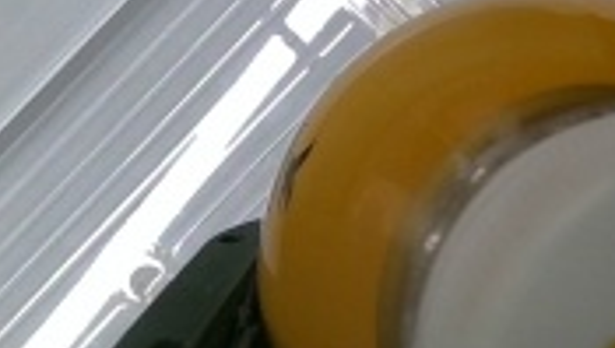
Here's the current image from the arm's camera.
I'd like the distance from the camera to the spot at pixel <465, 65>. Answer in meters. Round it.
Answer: The spot at pixel <465, 65> sits about 0.08 m away.
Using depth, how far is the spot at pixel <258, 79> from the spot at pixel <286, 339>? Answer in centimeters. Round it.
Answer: approx 20 cm
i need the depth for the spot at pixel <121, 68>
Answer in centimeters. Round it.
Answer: Depth: 28 cm.
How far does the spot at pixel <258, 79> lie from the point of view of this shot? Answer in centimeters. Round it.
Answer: Somewhere near 28 cm.
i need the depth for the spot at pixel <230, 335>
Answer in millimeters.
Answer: Looks like 87 mm.
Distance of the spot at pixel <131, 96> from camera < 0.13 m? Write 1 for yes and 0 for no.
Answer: 0
